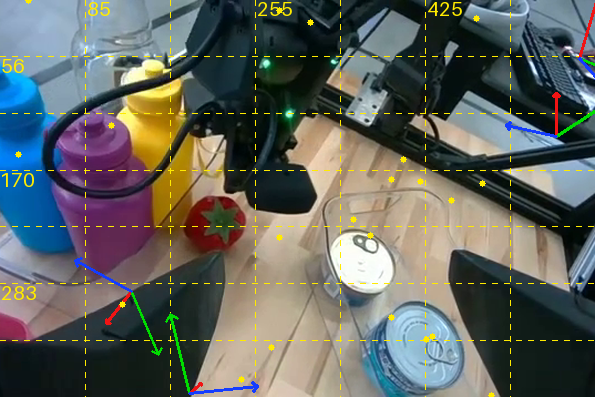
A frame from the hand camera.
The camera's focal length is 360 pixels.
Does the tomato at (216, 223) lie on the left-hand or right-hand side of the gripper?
Left!
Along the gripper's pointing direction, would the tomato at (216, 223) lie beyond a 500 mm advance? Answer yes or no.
no
